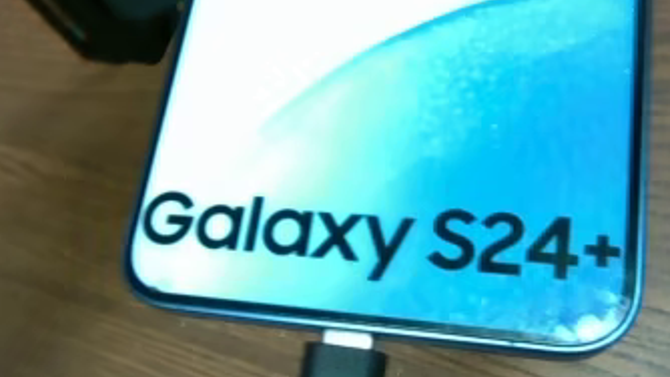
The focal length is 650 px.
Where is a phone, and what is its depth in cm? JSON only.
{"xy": [394, 187], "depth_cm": 9.4}
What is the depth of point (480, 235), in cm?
8.9
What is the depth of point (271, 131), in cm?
10.0
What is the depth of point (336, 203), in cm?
9.5
